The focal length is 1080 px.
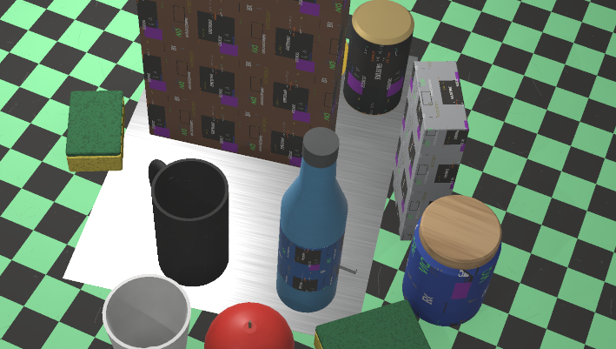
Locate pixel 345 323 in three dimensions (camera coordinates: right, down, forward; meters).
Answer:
(0.035, 0.139, 1.009)

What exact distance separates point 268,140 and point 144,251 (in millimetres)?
173

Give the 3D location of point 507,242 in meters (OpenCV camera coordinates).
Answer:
(0.207, 0.070, 1.115)

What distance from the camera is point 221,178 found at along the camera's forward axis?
100.8 cm

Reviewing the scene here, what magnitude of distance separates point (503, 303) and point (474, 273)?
11.4 cm

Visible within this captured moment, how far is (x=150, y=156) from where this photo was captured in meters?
1.156

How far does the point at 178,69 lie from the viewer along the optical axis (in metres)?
1.075

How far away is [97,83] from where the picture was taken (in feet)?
3.981

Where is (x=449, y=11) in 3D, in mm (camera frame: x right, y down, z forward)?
(173, -199, 1313)

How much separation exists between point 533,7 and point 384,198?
1.172 ft

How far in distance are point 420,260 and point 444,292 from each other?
0.129 ft

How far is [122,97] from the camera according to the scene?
3.814ft

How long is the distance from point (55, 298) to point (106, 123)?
199mm

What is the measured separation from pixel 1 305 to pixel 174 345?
22.3cm

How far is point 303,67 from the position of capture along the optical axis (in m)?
1.030

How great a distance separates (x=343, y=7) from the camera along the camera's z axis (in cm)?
97.0

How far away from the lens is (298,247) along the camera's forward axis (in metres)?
0.964

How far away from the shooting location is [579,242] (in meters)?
1.120
